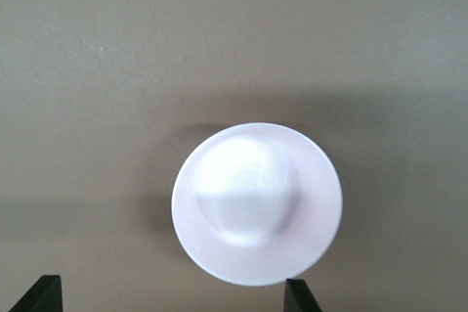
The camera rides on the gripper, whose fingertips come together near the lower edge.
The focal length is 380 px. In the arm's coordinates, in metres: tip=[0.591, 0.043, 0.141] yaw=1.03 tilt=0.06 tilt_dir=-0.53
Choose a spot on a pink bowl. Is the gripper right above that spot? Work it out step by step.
Pink bowl: at (258, 203)
Going straight down, the gripper lands at: (183, 219)
Offset right in the image ≈ 0.060 m
Offset up in the image ≈ 0.002 m
Image right, in the arm's axes = (cos(yaw), sin(yaw)) = (cos(1.03), sin(1.03)) = (0.515, 0.857)
Image up, in the arm's axes = (-sin(yaw), cos(yaw)) = (-0.857, 0.515)
Move = offset right × image right + offset up × image up = 0.060 × (0.515, 0.857) + 0.002 × (-0.857, 0.515) = (0.029, 0.052) m
Goal = tip + move = (0.591, 0.043) + (0.029, 0.052) = (0.620, 0.095) m
Length of the move = √(0.029² + 0.052²) = 0.060 m
Lined up (within 0.02 m)? 0.060 ≥ 0.02, so no
